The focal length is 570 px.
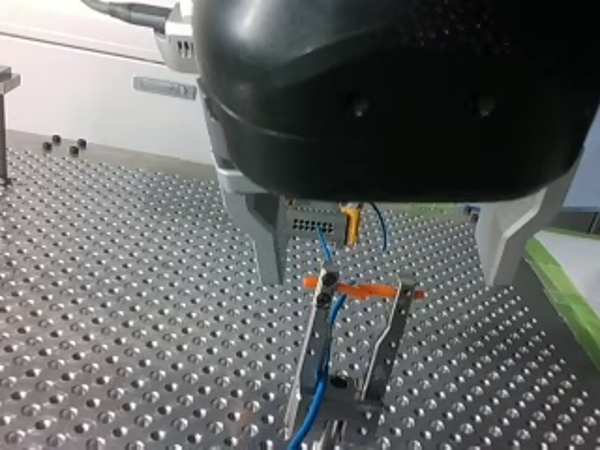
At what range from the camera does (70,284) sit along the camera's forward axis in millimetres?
443

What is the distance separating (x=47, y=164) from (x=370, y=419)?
0.563 m

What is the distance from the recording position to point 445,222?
2.321ft

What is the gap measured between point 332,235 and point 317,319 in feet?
0.703

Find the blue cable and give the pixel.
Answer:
(319,394)

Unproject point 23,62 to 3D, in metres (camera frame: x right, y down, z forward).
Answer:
(-0.519, -0.305, 1.131)

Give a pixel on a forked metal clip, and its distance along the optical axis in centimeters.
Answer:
[390, 342], 18.2 centimeters

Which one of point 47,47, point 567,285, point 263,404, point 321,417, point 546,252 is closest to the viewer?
point 321,417

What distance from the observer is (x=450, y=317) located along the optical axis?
49.0cm

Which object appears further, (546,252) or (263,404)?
(546,252)

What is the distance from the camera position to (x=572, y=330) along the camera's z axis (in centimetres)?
50.6

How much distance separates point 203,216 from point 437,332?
0.880 ft

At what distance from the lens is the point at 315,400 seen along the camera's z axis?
7.08 inches

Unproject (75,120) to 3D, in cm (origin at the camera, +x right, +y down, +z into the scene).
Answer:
(-44.1, -20.5, 117.5)

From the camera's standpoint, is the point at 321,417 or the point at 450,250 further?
the point at 450,250

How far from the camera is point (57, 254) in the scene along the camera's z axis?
48.0 cm

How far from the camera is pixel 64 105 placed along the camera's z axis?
1.164 metres

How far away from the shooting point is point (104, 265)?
475 mm

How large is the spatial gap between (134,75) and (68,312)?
32.54 inches
